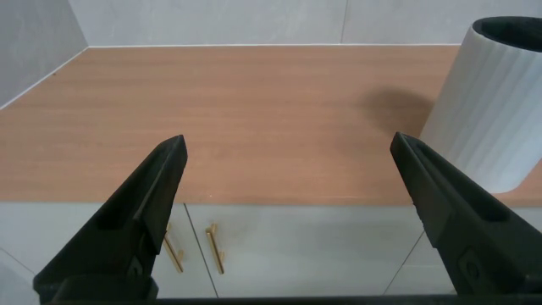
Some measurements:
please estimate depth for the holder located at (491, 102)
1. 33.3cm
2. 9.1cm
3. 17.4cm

1.

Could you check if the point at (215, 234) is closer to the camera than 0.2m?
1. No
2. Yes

1.

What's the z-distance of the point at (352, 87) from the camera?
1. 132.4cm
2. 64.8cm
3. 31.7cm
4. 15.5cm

2.

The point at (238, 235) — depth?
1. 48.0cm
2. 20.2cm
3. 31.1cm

1.

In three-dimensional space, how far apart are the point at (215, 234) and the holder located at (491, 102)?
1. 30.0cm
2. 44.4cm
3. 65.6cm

2.

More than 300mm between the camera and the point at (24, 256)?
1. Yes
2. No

1.

